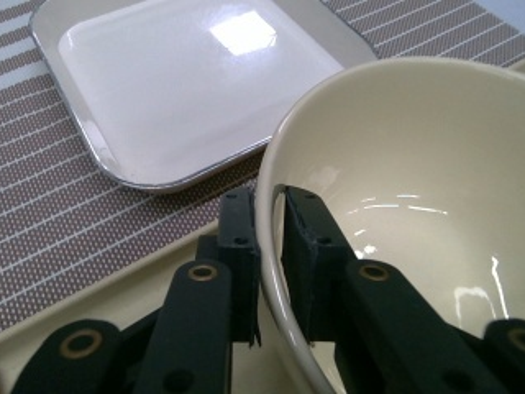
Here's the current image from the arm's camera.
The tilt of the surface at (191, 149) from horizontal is 1°.
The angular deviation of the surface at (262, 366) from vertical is 88°.
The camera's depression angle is 60°.
